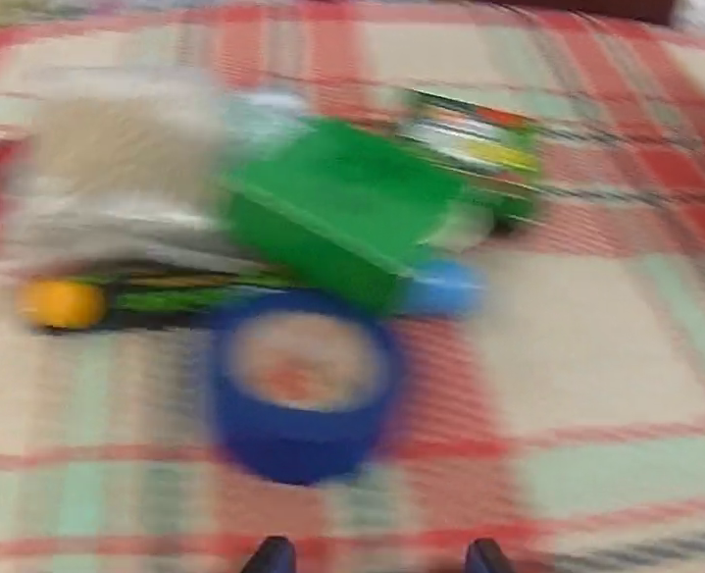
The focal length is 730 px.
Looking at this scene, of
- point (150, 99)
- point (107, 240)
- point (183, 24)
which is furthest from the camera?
point (183, 24)

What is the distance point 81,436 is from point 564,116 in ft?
0.89

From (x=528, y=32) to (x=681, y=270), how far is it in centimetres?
21.7

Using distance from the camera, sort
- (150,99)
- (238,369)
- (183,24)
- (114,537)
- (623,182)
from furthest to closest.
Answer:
(183,24)
(623,182)
(150,99)
(238,369)
(114,537)

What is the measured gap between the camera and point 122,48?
36.2 centimetres

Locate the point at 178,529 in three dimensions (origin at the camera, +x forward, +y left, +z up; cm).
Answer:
(16.2, 4.1, -5.6)

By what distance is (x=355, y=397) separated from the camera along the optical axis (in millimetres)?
180

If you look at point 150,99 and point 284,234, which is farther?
point 150,99

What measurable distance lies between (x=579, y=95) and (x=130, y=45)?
23.7 cm

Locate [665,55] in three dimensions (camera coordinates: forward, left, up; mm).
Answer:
(420, -195, 152)

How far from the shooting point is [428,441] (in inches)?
7.47

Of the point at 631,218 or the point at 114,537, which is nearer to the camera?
the point at 114,537

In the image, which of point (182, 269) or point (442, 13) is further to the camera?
point (442, 13)

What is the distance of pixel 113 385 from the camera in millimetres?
195

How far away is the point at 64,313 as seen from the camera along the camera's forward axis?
201 mm

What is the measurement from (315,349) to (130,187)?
0.249ft

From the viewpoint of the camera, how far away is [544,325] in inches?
9.01

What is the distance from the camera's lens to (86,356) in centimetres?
20.2

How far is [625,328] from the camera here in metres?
0.23

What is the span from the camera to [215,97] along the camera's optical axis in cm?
24.4

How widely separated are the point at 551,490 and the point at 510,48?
0.29 metres

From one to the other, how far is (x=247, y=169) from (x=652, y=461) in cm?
14.1

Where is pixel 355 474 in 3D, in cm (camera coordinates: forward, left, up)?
(17.9, -0.1, -4.7)
